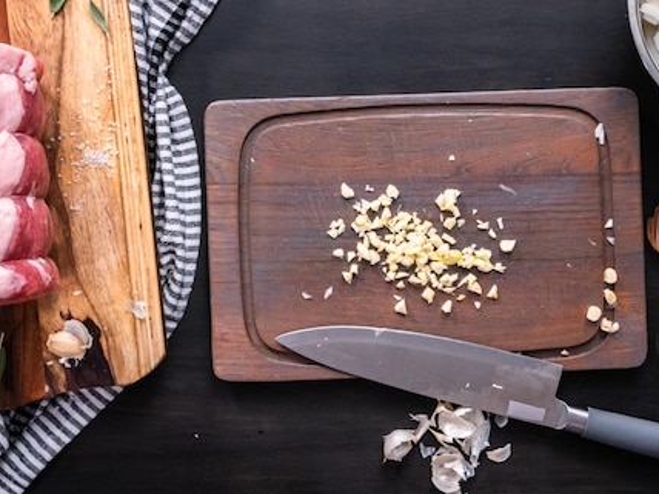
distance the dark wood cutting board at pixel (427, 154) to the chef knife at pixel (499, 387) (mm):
169
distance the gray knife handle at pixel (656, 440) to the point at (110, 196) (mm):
413
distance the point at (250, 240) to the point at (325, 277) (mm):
59
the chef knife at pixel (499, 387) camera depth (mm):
1005
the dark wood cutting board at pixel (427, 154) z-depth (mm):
1016
